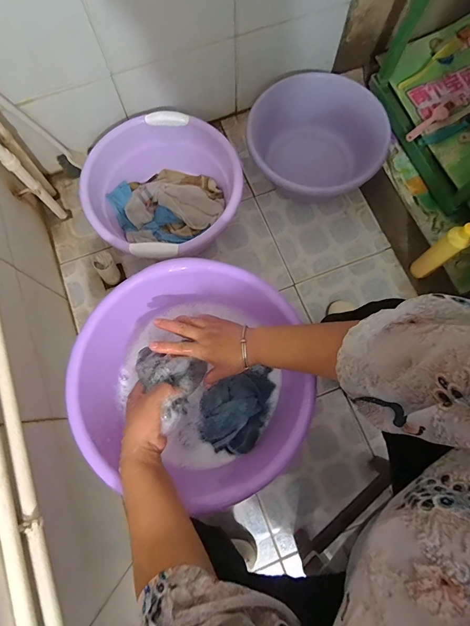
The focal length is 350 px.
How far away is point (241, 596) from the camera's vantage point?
0.337 m

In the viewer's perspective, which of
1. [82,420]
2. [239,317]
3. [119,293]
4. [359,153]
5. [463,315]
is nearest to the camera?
[463,315]

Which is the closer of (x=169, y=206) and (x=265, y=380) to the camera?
(x=265, y=380)

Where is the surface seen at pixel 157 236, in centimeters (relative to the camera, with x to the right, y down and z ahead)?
(-21.5, -21.5, 96.5)

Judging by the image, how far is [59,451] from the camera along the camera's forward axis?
640 millimetres

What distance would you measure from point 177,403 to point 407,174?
0.941 m

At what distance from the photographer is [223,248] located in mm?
977

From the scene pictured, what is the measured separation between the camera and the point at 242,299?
0.592m

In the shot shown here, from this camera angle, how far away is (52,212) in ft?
3.275

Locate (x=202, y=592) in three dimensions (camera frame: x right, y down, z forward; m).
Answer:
(-0.031, 0.262, 0.324)

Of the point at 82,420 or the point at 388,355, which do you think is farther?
the point at 82,420

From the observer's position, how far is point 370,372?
0.384m

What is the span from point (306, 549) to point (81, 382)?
2.029 ft

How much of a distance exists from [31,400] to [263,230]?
0.698 metres

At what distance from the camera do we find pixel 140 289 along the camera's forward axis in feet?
1.942

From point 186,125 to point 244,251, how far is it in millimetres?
356

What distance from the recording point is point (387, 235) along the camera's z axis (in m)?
0.964

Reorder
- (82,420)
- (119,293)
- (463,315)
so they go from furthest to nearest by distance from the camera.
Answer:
(119,293) > (82,420) > (463,315)

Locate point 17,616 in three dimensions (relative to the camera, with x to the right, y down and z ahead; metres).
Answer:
(-0.254, 0.355, 0.405)

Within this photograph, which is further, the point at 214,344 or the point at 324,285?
the point at 324,285

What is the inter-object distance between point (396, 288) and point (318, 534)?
626 millimetres

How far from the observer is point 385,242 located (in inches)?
37.60

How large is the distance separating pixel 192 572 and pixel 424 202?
1020mm
